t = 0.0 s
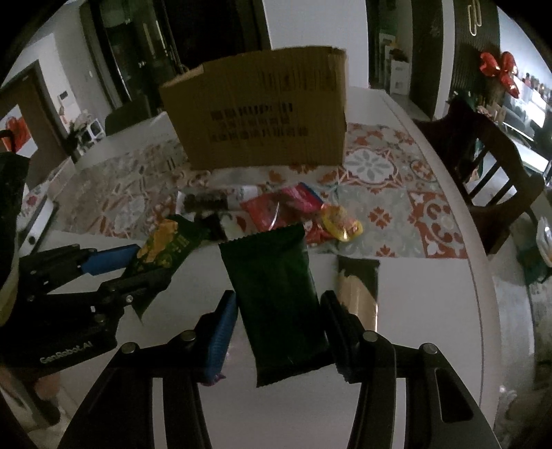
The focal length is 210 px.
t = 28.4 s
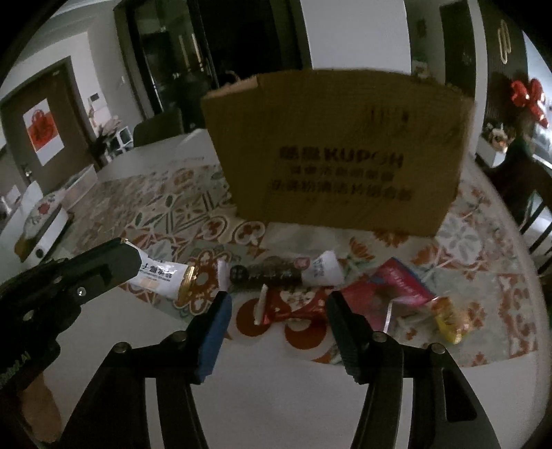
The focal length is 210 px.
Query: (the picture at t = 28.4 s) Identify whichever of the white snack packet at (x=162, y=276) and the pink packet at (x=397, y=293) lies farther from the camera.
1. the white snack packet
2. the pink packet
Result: 2
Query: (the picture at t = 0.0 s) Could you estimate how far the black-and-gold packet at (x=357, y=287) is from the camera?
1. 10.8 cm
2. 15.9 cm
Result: 2
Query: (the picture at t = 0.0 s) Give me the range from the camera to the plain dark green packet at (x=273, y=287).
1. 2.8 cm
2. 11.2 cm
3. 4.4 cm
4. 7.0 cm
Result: 2
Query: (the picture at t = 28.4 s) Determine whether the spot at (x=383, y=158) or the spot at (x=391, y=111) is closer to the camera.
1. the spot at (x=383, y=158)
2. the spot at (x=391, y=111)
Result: 2
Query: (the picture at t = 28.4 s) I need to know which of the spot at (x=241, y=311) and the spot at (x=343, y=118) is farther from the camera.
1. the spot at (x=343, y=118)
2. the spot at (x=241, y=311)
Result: 2
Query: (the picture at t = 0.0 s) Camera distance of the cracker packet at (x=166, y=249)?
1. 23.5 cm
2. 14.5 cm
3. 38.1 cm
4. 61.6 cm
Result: 2
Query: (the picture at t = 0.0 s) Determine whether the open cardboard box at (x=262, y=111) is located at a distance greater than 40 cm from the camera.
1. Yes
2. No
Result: 2
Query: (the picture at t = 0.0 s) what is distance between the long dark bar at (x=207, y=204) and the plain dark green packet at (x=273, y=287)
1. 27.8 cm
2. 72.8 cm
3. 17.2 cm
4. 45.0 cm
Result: 3
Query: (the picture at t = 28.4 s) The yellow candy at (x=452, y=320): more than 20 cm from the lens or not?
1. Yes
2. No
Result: 2
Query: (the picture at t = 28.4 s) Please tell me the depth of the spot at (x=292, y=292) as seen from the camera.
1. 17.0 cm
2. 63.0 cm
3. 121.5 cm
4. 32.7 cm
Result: 1
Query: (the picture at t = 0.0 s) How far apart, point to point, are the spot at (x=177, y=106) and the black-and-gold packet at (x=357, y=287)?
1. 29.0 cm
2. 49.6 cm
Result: 1
